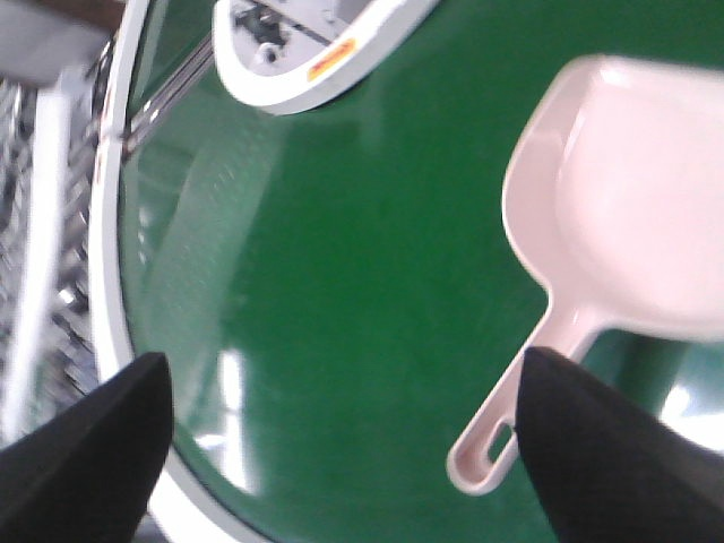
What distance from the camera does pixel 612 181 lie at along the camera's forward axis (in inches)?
14.93

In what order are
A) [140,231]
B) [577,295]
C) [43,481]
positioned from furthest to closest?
[140,231]
[577,295]
[43,481]

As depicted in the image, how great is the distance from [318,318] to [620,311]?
0.334m

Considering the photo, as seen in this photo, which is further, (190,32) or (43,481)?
(190,32)

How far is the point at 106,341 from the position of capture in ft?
3.256

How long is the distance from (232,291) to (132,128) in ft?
2.298

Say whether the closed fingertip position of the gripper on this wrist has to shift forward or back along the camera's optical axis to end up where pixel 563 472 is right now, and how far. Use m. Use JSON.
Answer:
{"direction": "back", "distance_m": 0.019}

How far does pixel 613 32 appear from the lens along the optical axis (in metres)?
0.407

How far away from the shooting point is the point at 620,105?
0.386 meters

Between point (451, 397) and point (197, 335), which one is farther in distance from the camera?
point (197, 335)

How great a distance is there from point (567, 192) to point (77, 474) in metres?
0.386

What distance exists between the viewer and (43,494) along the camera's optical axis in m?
0.069

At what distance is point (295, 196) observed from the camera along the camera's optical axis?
0.684 meters

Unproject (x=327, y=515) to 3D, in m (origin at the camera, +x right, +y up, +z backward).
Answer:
(-0.016, -0.248, -0.520)

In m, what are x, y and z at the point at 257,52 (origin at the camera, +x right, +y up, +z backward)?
(-0.136, 0.301, -0.867)

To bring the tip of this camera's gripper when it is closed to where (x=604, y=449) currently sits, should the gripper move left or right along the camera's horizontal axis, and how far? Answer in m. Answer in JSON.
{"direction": "right", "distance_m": 0.040}

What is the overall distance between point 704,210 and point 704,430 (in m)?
0.126

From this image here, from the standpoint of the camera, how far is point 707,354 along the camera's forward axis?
1.033 ft

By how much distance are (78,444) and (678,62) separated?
0.409 m

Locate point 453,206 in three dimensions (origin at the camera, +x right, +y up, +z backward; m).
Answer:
(0.094, 0.036, -0.486)

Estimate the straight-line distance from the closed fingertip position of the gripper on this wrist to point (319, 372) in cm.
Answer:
46.5

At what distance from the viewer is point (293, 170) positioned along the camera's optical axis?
702 millimetres

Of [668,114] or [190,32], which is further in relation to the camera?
[190,32]

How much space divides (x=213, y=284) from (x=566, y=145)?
54.1 cm

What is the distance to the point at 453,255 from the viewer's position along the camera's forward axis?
47.4 centimetres

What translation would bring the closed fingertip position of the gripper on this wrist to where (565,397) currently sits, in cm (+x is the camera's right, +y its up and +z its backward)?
(3.9, 0.3, 2.1)

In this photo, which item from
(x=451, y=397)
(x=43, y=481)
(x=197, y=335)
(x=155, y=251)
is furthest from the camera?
(x=155, y=251)
